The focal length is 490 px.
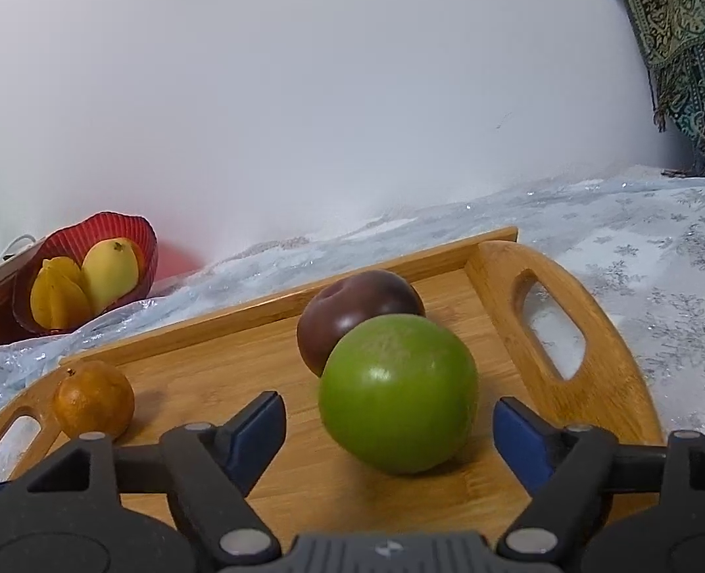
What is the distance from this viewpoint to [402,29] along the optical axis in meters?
0.568

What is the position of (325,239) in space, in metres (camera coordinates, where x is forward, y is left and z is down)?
(0.618, 0.034, -0.059)

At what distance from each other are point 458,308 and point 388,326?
121 millimetres

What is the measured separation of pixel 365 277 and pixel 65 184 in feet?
2.167

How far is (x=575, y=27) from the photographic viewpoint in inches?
21.29

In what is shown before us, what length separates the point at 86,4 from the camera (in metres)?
0.565

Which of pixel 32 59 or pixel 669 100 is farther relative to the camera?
pixel 32 59

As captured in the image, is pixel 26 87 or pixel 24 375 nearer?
pixel 24 375

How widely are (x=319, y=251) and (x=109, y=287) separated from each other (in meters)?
0.248

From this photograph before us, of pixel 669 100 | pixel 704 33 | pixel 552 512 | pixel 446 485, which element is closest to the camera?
pixel 552 512

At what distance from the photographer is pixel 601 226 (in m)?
0.352

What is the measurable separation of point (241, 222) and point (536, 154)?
0.422 meters

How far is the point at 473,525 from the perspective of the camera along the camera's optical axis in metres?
0.148

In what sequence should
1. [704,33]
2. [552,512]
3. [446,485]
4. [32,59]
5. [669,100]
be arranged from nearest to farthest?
[552,512]
[446,485]
[704,33]
[669,100]
[32,59]

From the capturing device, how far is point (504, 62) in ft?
1.875

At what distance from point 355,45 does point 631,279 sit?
18.64 inches

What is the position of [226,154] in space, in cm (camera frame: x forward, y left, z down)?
(64.9, 17.6, -18.1)

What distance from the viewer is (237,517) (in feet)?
0.215

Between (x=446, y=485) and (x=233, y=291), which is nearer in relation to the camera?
(x=446, y=485)

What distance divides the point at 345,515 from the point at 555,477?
11.7cm

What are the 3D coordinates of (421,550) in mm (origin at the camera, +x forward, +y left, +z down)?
(55, -8, 33)

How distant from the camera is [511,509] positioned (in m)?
0.147

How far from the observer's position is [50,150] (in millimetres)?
657
